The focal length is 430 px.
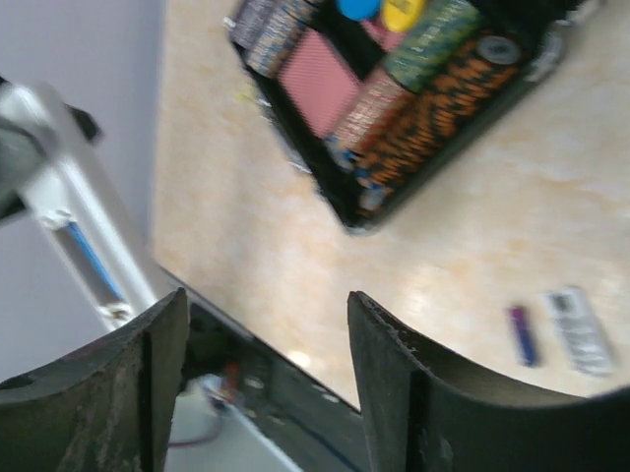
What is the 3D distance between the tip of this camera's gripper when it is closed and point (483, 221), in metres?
0.244

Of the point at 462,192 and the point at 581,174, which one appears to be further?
the point at 462,192

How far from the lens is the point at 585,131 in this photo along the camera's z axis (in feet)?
0.957

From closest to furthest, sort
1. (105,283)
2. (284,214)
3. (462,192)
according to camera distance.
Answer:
(105,283)
(462,192)
(284,214)

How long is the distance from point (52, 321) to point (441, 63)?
731 millimetres

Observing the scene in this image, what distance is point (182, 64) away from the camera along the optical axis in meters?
0.628

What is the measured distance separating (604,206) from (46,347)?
81.5 cm

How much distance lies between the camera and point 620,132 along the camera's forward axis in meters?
0.279

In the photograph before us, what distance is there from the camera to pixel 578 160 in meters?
0.296

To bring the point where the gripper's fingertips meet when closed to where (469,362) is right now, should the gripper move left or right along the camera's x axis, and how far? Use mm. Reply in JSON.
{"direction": "right", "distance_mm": 48}

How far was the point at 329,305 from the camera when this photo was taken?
1.503ft

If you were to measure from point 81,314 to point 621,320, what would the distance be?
779 millimetres

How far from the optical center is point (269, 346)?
1.752 ft

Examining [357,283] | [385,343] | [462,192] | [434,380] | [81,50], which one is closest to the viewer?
[434,380]

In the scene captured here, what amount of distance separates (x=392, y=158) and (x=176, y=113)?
16.95 inches

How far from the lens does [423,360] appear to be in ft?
0.290

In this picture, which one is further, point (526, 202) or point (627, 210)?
point (526, 202)

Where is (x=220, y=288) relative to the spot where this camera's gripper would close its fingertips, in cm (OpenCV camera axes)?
(-12.0, 5.4, 45.2)

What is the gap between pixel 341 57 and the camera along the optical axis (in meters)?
0.394

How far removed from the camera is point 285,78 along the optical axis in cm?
44.6

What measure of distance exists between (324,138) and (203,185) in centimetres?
26.2

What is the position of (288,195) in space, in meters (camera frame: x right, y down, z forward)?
(-0.031, -0.047, 0.489)

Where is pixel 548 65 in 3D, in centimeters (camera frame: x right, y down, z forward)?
(14.3, -10.5, 27.4)

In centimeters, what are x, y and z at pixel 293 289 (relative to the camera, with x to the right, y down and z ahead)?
(-2.6, 6.2, 49.6)

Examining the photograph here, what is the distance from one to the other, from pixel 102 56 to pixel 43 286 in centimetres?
39.3

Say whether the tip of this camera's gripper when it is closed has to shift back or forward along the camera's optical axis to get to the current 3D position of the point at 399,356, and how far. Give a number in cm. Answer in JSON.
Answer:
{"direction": "back", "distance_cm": 5.8}

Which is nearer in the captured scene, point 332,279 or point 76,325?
point 332,279
